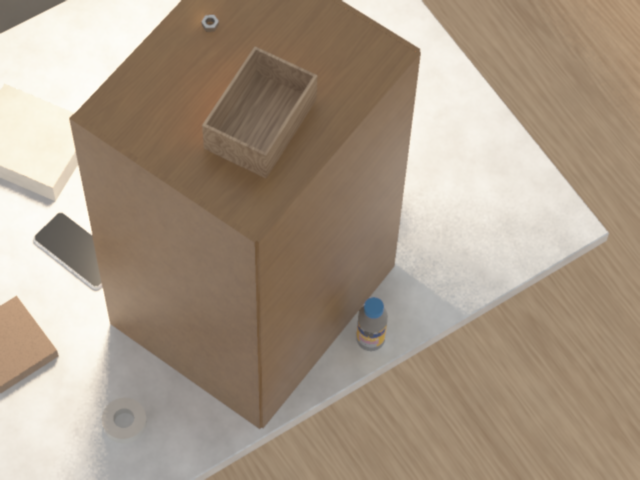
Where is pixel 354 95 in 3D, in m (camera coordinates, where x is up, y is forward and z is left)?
(0.185, 2.326, -0.044)

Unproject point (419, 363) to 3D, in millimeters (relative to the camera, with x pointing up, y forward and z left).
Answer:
(-243, 3563, -196)

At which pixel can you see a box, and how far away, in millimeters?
(35, 143), 2948 millimeters

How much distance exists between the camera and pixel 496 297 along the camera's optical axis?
9.471 feet

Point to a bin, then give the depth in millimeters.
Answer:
(260, 112), 2308 millimeters

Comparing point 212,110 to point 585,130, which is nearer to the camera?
point 212,110

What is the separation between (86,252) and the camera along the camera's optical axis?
290.0 centimetres

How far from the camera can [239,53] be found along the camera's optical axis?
2353 mm

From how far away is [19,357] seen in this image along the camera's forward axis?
279.6cm

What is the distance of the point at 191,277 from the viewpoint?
245.9cm

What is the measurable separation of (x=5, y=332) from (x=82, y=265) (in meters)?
0.168

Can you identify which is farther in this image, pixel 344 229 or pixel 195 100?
pixel 344 229

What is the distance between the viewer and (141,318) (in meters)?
2.731

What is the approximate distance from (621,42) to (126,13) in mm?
1268

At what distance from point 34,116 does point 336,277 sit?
64.8 centimetres

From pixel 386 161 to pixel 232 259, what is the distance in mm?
316

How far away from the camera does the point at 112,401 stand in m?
2.771

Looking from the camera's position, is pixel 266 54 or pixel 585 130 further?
pixel 585 130

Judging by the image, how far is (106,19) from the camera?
10.229 feet
